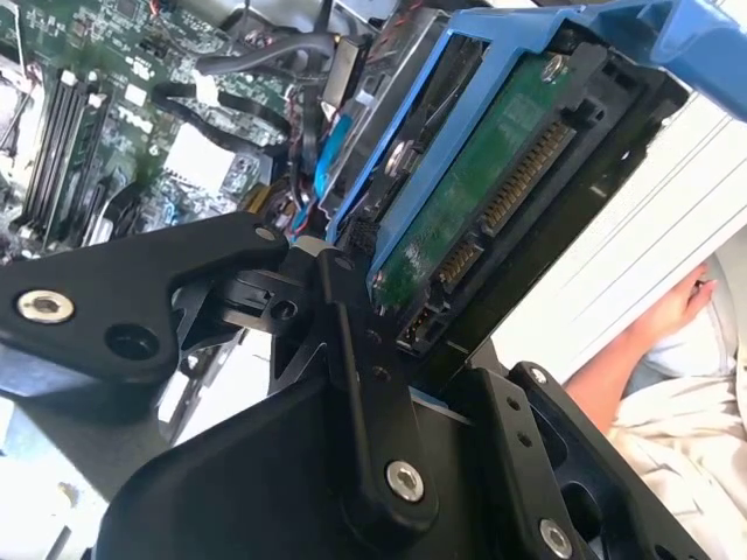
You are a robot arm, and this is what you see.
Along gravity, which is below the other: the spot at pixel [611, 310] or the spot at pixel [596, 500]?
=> spot at pixel [611, 310]
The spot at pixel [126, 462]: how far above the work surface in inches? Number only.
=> 12.7
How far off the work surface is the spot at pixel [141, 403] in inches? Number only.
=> 12.5
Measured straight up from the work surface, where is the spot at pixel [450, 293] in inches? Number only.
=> 11.0
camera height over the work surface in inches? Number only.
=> 14.3
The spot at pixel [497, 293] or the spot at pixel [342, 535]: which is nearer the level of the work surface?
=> spot at pixel [497, 293]
